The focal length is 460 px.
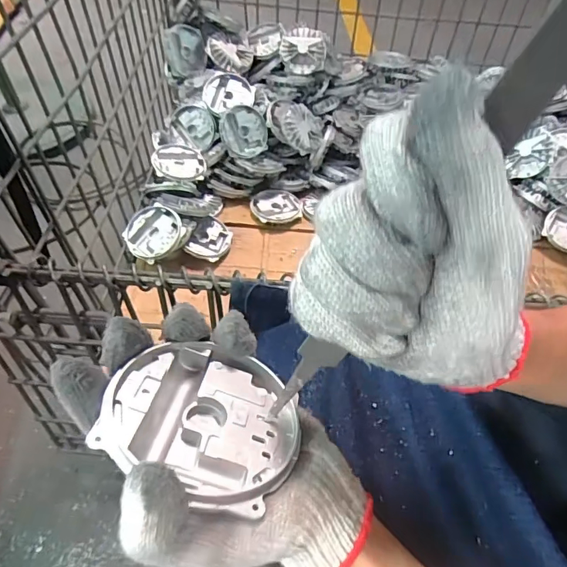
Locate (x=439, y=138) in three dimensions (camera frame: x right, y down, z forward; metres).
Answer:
(0.052, -0.048, 0.155)

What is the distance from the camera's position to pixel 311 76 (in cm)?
115.9

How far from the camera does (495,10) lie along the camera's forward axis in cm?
108.0

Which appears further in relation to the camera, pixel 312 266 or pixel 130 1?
pixel 130 1

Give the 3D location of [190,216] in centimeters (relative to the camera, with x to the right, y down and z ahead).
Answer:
(-18.6, -13.2, 93.9)

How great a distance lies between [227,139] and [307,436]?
34.43 inches

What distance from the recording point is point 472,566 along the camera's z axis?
325mm

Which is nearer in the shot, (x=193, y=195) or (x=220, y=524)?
(x=220, y=524)

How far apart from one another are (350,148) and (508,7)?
18.88 inches

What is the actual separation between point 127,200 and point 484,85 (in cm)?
92.5

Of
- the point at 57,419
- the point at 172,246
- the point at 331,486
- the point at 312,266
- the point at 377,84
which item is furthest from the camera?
the point at 377,84

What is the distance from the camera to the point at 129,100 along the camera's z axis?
976 millimetres

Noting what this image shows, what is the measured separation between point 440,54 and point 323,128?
34.2cm

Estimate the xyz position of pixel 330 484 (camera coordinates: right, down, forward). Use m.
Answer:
(0.026, 0.113, 0.254)

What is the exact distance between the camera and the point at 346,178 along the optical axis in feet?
3.44

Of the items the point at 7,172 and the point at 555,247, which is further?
the point at 555,247

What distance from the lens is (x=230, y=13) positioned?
4.086ft

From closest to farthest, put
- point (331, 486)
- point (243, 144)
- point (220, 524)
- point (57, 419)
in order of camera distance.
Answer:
point (220, 524), point (331, 486), point (57, 419), point (243, 144)

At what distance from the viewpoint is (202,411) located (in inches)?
10.85

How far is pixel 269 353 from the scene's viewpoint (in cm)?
45.3

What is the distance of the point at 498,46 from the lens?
1.14 meters

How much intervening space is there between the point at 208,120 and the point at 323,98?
0.979 feet

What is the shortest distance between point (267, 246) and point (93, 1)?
1.678 feet
